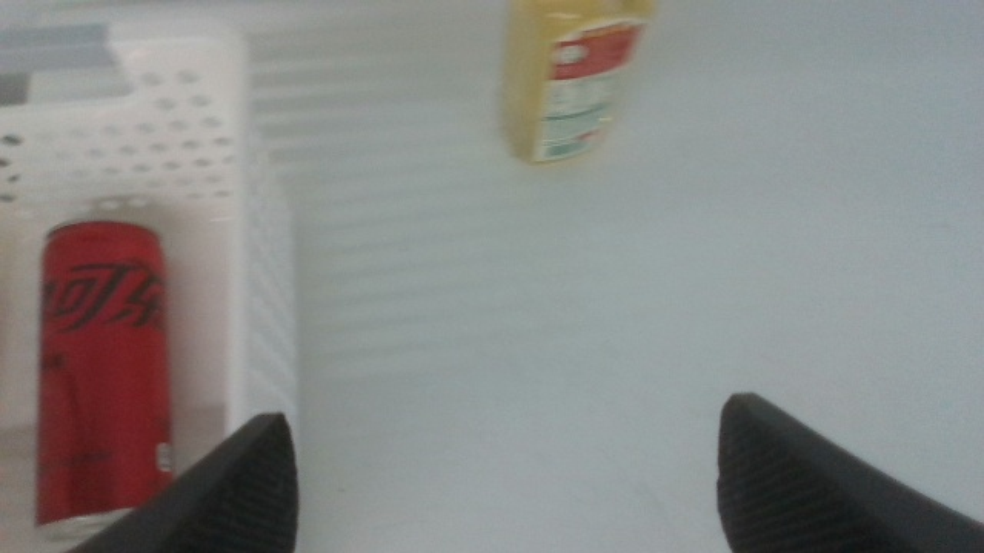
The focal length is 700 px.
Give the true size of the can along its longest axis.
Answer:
About 13.3 cm.
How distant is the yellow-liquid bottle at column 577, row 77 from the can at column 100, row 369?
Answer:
About 25.6 cm.
